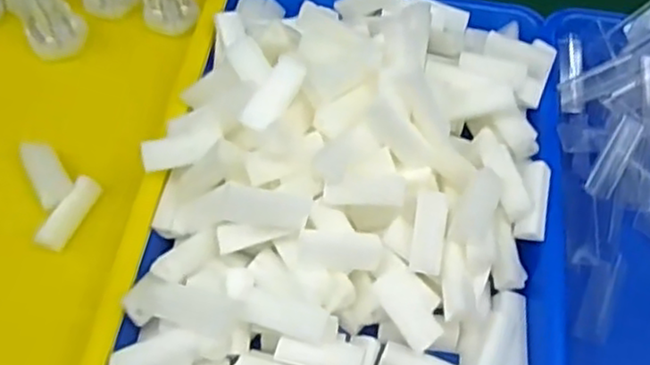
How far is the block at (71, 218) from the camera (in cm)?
40.7
